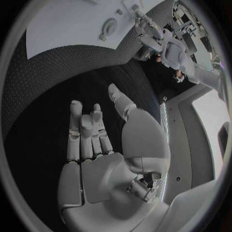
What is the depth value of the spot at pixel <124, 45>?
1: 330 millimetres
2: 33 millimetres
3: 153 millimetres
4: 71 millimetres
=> 1
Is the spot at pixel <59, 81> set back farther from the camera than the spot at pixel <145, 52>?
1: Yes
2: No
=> 2
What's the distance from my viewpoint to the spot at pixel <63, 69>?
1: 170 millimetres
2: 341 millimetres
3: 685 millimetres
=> 1
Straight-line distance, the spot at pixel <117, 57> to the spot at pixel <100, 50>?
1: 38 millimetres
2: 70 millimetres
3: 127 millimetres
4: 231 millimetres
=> 4
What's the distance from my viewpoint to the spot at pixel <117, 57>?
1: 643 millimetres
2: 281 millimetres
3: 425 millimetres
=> 3
